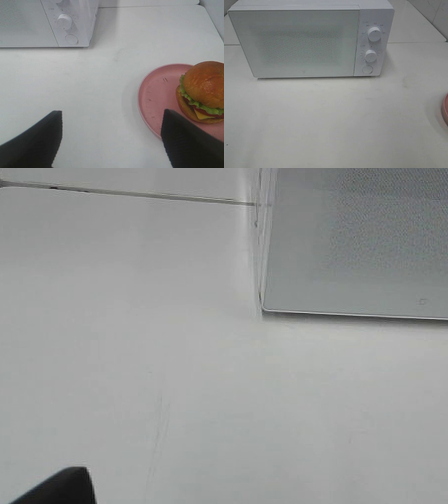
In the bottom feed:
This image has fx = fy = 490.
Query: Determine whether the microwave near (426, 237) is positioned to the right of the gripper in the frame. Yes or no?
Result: Yes
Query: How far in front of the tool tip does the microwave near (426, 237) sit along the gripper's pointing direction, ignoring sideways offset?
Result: Approx. 0.321 meters.
